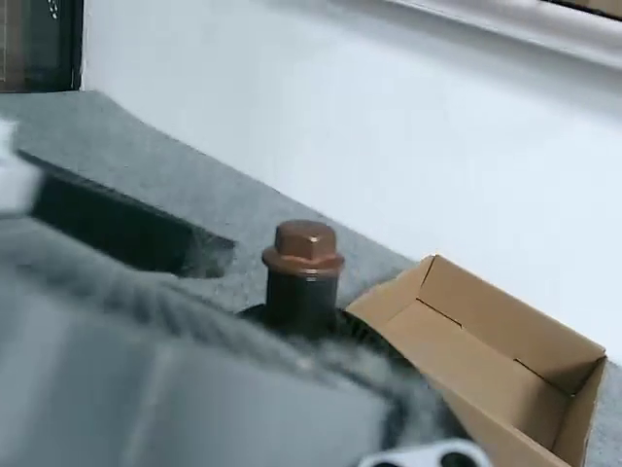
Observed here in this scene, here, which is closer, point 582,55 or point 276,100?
point 582,55

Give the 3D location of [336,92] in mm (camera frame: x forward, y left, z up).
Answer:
(485, -15, 156)

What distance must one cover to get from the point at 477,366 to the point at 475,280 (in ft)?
0.23

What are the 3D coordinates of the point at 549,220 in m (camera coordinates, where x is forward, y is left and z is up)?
(0.423, -0.217, 0.013)

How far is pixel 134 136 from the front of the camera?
569 millimetres

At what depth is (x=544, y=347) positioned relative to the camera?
1.167 ft

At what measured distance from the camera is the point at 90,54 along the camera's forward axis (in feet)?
2.15

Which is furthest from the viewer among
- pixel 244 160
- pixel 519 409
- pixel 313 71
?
pixel 244 160

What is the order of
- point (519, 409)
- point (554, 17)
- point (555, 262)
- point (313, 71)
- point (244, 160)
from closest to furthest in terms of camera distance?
point (519, 409)
point (554, 17)
point (555, 262)
point (313, 71)
point (244, 160)

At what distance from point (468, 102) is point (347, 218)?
0.596 feet

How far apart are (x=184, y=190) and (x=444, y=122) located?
0.927 ft

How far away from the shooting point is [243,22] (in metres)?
0.52

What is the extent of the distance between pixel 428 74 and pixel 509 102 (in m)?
0.08

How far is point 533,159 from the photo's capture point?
41.8cm

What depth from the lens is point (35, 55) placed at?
626 millimetres

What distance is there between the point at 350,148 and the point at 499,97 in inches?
6.29

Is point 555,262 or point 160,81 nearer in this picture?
point 555,262

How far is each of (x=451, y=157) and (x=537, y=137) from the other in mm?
80

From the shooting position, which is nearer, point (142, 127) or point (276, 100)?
point (276, 100)

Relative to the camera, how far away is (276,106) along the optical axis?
525 millimetres

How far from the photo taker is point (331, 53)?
1.563ft

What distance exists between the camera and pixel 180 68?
0.58 m

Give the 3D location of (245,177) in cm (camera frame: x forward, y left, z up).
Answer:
(55.4, 9.9, 7.1)
